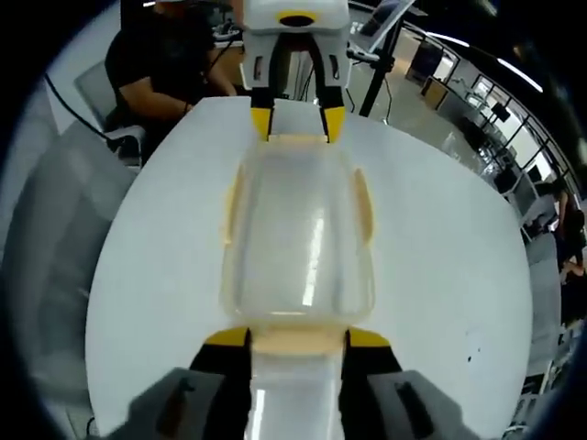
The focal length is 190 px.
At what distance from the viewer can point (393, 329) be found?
18.4 cm

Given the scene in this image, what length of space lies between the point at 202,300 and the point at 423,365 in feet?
0.925

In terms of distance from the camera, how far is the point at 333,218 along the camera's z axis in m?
0.232

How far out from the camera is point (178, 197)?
0.730ft

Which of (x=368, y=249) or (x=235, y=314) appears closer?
(x=235, y=314)

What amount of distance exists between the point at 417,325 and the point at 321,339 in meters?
0.168

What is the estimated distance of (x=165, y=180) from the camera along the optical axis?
0.763ft

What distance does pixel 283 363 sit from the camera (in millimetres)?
160

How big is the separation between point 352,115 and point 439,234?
31.8 centimetres

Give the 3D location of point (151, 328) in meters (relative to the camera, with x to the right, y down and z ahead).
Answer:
(-0.158, 0.104, 0.150)

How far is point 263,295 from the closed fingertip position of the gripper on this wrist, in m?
0.072

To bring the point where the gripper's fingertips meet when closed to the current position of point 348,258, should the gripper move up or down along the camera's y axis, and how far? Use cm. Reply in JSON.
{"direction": "up", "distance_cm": 2.8}

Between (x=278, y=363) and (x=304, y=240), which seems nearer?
(x=278, y=363)

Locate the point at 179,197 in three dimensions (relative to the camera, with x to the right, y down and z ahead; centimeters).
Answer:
(-15.5, -5.0, 22.3)

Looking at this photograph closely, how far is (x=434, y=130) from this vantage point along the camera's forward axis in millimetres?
2188

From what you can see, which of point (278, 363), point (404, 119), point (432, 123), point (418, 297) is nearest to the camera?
point (278, 363)

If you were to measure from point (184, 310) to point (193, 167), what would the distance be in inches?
7.89

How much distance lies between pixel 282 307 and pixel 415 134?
2801 millimetres

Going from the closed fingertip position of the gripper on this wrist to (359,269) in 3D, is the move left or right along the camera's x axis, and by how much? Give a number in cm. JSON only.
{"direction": "right", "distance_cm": 6.4}

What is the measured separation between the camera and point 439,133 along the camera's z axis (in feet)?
7.226

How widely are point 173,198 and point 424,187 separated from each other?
0.416 meters

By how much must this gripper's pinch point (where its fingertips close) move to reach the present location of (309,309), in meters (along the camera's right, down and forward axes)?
(0.003, 0.019, 0.053)

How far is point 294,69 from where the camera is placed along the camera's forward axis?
54.95 inches

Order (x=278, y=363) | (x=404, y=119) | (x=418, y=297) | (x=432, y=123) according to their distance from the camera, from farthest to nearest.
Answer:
(x=432, y=123) → (x=404, y=119) → (x=418, y=297) → (x=278, y=363)

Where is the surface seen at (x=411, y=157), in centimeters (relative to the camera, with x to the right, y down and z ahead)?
(24.9, -16.6, 33.2)

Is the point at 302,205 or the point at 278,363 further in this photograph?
the point at 302,205

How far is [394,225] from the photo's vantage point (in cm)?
24.5
